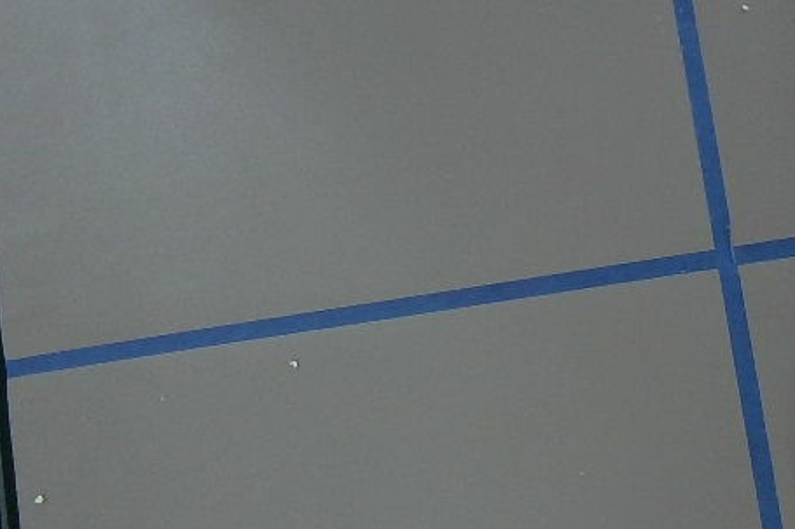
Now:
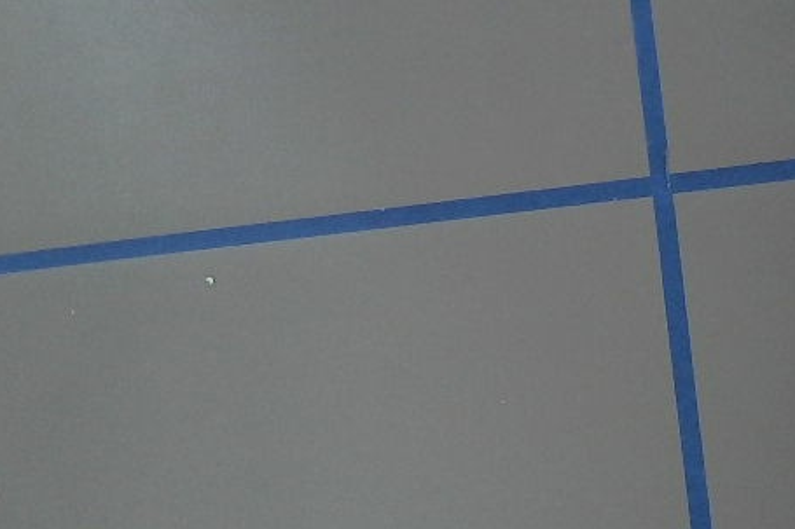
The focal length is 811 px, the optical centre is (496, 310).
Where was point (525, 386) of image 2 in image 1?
[603, 456]
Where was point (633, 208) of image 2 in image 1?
[700, 280]
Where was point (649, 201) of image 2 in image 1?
[715, 273]
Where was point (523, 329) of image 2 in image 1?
[599, 400]
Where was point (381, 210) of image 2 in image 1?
[457, 290]
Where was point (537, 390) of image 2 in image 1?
[615, 459]
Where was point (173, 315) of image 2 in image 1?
[260, 397]
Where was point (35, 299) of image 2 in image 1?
[126, 387]
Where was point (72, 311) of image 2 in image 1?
[162, 397]
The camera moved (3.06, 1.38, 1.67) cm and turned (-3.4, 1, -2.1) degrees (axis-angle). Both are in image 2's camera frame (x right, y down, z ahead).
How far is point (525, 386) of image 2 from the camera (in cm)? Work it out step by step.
Same point in image 1: (603, 456)
Lens distortion: small
Without the rotation = (603, 456) rotated by (3.4, -1, 2.1) degrees = (583, 410)
Disparity in x = 583 - 525 = 58 px
Pixels from centre = 583 - 496 = 87 px
Depth = (focal length * move right - pixels from centre * move ahead) / disparity = (811 * 3.06 - 87 * 1.67) / 58 = (2481.66 - 145.29) / 58 = 2336.37 / 58 = 40.3 cm
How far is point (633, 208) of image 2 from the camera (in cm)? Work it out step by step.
Same point in image 1: (700, 280)
Lens distortion: small
Without the rotation = (700, 280) rotated by (3.4, -1, 2.1) degrees = (688, 239)
Disparity in x = 688 - 633 = 55 px
Pixels from centre = 688 - 496 = 192 px
Depth = (focal length * move right - pixels from centre * move ahead) / disparity = (811 * 3.06 - 192 * 1.67) / 55 = (2481.66 - 320.64) / 55 = 2161.02 / 55 = 39.3 cm
